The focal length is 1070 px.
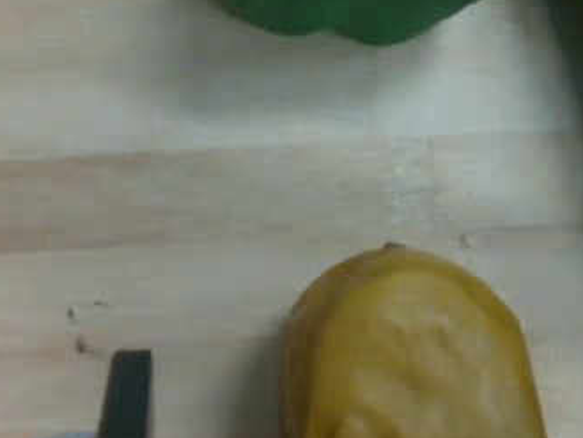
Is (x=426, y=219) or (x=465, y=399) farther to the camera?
(x=426, y=219)

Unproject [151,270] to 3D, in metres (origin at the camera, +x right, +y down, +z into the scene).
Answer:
(-0.034, 0.013, 0.259)

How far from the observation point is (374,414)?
0.206 m

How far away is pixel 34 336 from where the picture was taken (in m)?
0.256

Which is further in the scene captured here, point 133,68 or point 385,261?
point 133,68

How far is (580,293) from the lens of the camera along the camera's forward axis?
10.08 inches

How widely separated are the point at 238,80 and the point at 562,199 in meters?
0.083

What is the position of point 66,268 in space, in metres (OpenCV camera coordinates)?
(-0.055, 0.012, 0.260)

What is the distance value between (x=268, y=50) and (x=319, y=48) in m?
0.013

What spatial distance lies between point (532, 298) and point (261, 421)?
69mm

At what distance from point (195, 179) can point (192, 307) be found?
1.25 inches

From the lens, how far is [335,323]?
0.706 ft

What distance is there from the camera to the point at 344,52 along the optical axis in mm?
271

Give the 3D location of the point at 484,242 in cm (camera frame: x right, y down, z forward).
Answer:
(4.6, 0.5, 25.9)

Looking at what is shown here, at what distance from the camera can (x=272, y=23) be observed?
25.7 centimetres

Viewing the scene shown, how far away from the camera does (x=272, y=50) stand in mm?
271

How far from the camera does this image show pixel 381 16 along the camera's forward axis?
25.0cm

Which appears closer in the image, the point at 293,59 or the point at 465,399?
the point at 465,399

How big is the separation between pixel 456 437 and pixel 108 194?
10.7 centimetres

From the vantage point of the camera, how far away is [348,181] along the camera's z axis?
10.37 inches
